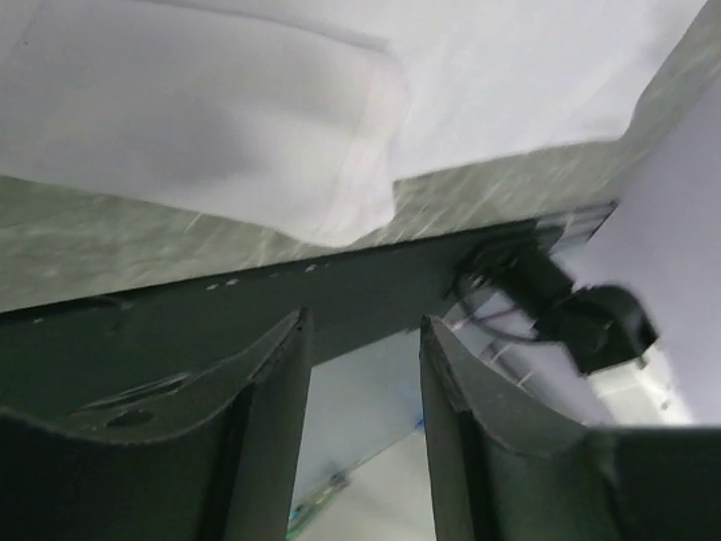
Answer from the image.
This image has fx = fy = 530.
How far back from the lens is pixel x=586, y=53?
Approx. 32.0 cm
How far back from the lens is pixel x=222, y=118?
Approx. 18.5 cm
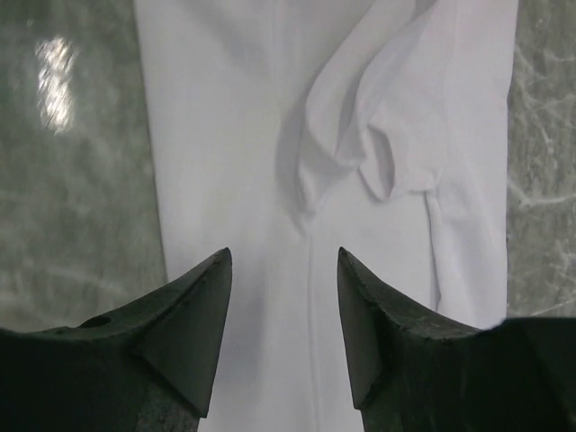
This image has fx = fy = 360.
How far back from the lens is pixel x=306, y=394?
Approx. 25.7 cm
How far back from the lens is pixel x=477, y=145?
Approx. 26.7 cm
